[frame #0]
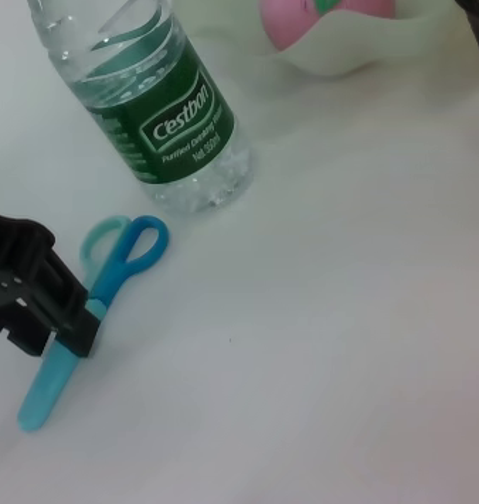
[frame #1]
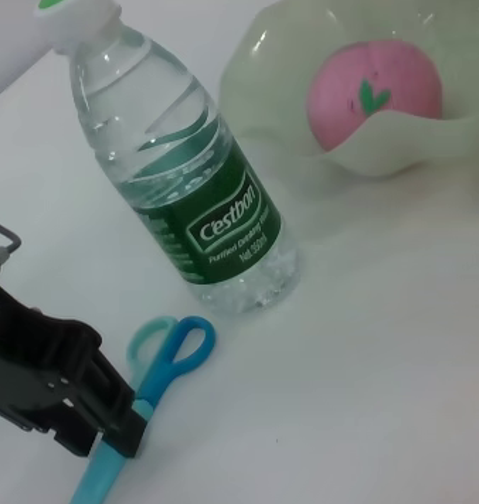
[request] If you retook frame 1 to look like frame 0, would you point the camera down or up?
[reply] down
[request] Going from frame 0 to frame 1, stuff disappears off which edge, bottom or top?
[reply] bottom
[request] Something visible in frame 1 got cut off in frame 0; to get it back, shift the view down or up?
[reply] up
